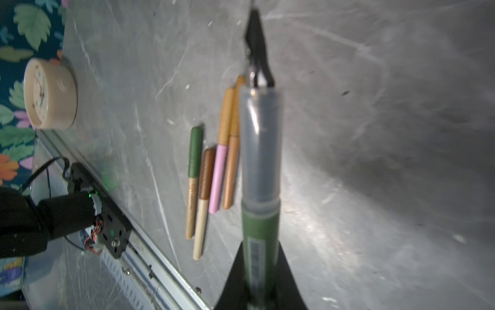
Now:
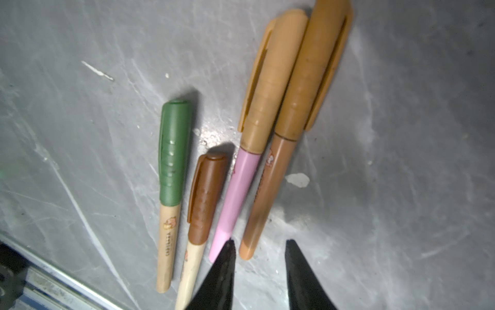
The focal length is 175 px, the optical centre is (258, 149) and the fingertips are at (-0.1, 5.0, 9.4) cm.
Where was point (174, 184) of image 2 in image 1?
[194, 164]
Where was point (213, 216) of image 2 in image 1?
[210, 182]
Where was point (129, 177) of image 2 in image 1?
[178, 169]
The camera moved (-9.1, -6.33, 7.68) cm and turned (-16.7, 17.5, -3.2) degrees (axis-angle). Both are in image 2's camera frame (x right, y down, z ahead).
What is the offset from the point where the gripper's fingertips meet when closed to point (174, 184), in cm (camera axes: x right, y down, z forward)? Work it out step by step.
Same point in image 1: (194, 164)
Lens distortion: small
Corrected for the turn = (194, 164) rotated by (16.7, -17.5, 3.2) degrees = (121, 104)
Shift in y = 104 − 184 = -80 px
Pixels from centre = 104 − 149 = -45 px
Depth = (focal length × move down − pixels from centre × move ahead) ÷ shift = (175 × (-6.33) − (-45) × 7.68) ÷ (-80) = (-1107.75 − (-345.6)) ÷ (-80) = -762.15 ÷ (-80) = 9.5 cm
Right of the camera ≈ -4.7 cm
Down from the camera ≈ 1.8 cm
Offset = (right, down, depth) − fingertips = (-4.7, 1.8, 9.5) − (-0.1, 5.0, 9.4) = (-4.6, -3.2, 0.1) cm
Would closing now pinch that exact spot? no
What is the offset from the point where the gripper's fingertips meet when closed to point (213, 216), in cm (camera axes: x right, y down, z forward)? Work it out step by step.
Same point in image 1: (210, 182)
Lens distortion: small
Corrected for the turn = (210, 182) rotated by (16.7, -17.5, 3.2) degrees = (145, 126)
Shift in y = 126 − 216 = -90 px
Pixels from centre = 126 − 149 = -23 px
Depth = (focal length × move down − pixels from centre × move ahead) ÷ shift = (175 × (-6.33) − (-23) × 7.68) ÷ (-90) = (-1107.75 − (-176.64)) ÷ (-90) = -931.11 ÷ (-90) = 10.3 cm
Right of the camera ≈ -2.7 cm
Down from the camera ≈ 3.7 cm
Offset = (right, down, depth) − fingertips = (-2.7, 3.7, 10.3) − (-0.1, 5.0, 9.4) = (-2.6, -1.3, 0.9) cm
Would closing now pinch that exact spot? maybe
